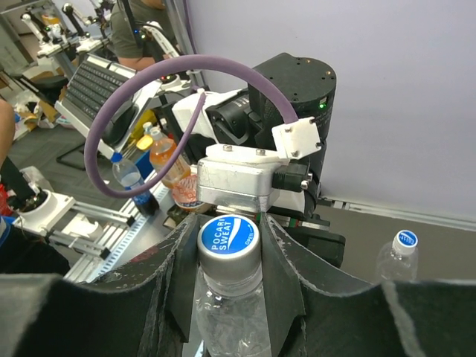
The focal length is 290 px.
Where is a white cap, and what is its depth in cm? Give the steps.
Position in the image: (405, 241)
Edges: (400, 254), (410, 231)
Size in pixels = √((410 - 400)² + (254 - 231)²) = 25 px
Real size ≈ 3.9 cm
Depth = focal length · real size / size in pixels = 290 · 3.9 / 25 = 45.2 cm
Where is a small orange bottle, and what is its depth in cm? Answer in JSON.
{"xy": [162, 148], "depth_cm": 87.0}
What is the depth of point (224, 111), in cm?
30.9
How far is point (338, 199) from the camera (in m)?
0.838
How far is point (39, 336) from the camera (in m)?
0.030
